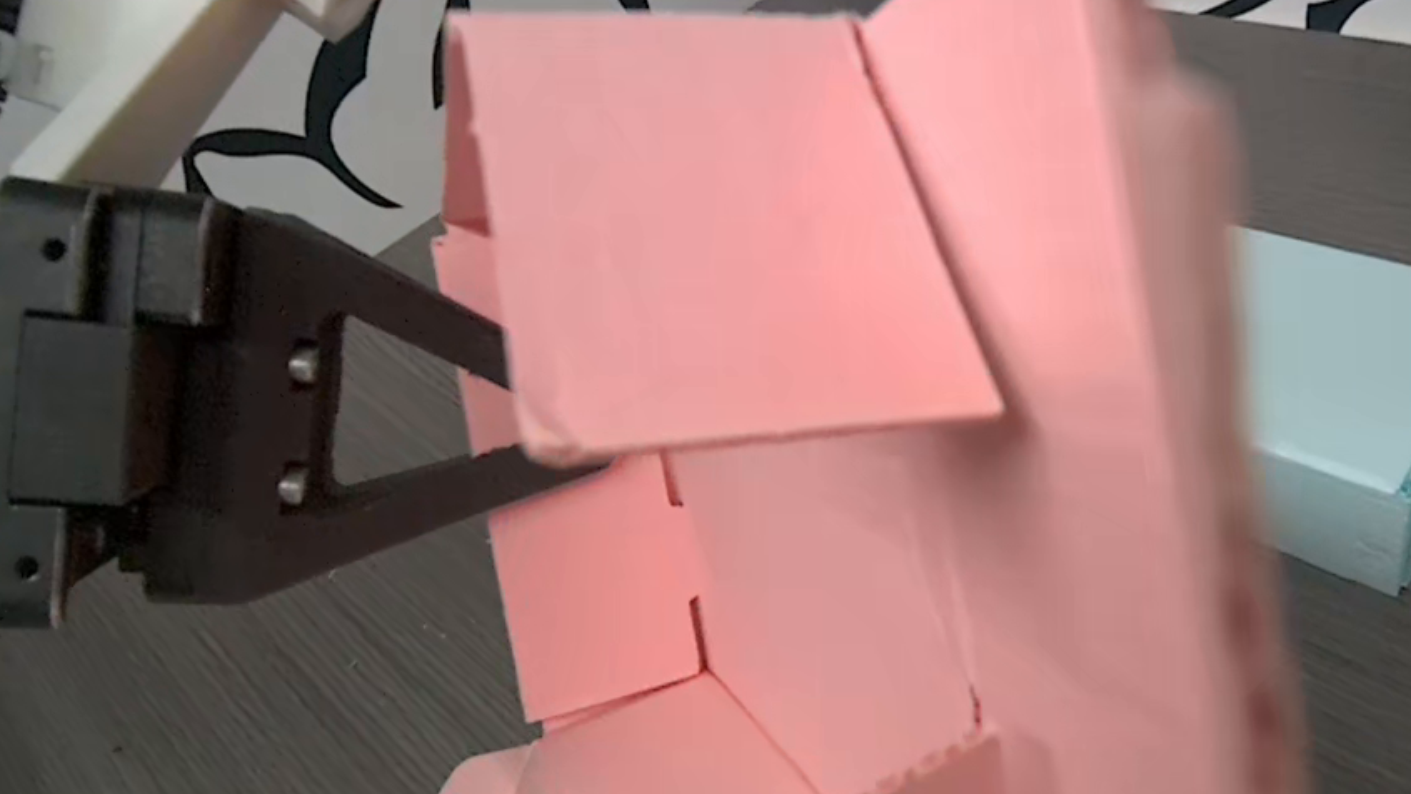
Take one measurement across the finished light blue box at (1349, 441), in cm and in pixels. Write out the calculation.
Actual size ≈ 10.9 cm
Opposite edges: (1322, 568), (1389, 262)
Size in the image = √((1389 - 1322)² + (568 - 262)²) = 313 px
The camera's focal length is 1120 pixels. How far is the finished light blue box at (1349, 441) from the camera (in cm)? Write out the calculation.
Depth = focal length · actual size / size in the image = 1120 · 10.9 / 313 = 39.0 cm
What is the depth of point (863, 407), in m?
0.08
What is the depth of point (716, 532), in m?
0.23
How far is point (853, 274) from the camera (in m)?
0.09
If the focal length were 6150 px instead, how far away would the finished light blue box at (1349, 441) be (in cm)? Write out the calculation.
Depth = focal length · actual size / size in the image = 6150 · 10.9 / 313 = 214.2 cm
